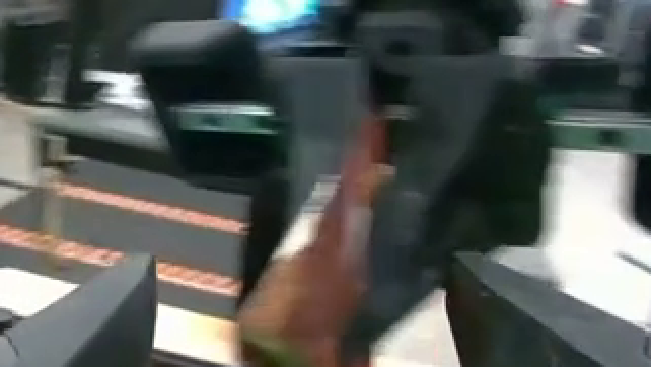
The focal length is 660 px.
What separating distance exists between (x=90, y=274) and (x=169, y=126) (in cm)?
237.8

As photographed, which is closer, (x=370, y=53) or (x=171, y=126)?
(x=370, y=53)

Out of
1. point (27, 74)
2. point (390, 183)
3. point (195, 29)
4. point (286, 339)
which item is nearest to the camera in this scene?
point (286, 339)

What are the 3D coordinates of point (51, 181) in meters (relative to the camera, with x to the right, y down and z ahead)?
(-0.465, -0.003, 1.068)

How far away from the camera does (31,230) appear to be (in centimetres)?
266.3

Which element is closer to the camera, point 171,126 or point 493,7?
point 493,7

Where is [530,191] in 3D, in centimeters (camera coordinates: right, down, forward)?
(5.1, 0.2, 17.4)

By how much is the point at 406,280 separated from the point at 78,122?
893mm

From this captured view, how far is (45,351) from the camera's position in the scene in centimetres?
6.8

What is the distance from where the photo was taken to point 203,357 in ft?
2.27

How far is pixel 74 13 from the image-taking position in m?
0.94

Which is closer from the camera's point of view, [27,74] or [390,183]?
[390,183]

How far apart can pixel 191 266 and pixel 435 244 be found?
252.2 centimetres

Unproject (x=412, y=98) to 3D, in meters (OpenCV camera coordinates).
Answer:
(0.023, -0.024, 0.184)

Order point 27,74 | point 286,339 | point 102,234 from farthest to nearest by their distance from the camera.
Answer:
point 27,74 → point 102,234 → point 286,339

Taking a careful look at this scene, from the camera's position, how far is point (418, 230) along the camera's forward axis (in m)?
0.15

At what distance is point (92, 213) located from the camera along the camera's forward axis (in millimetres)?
2891

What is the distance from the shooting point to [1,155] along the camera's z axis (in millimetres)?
3383

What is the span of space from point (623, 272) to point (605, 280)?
6.17 inches

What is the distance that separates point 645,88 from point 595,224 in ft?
12.31

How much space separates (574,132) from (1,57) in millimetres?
4679

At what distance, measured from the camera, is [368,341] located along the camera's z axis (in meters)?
0.14

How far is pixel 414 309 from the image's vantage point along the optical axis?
6.17 inches
